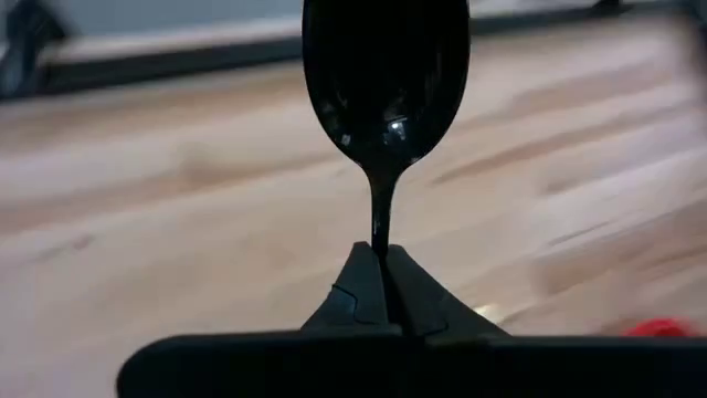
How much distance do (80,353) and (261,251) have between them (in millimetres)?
137

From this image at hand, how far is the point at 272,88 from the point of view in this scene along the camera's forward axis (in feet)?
1.039

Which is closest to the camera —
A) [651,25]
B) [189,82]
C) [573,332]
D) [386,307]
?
[386,307]

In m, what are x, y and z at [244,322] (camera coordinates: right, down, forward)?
(-0.084, 0.091, 0.271)

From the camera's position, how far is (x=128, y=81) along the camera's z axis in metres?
0.283

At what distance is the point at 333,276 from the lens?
11.60 inches

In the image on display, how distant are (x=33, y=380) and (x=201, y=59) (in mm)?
259

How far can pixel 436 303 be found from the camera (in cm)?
6.9

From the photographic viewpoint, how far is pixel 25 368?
23.3cm

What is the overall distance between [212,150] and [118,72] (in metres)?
0.092

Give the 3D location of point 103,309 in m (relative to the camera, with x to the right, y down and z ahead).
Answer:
(-0.178, 0.076, 0.250)

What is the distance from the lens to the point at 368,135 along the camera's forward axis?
101 mm

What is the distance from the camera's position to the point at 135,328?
252 mm

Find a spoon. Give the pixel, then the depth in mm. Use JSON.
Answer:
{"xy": [387, 77], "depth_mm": 97}

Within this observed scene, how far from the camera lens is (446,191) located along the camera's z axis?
1.106 ft

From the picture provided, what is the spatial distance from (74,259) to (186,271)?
0.075 meters

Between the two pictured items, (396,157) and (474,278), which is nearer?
(396,157)

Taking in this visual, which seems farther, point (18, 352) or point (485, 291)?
point (485, 291)
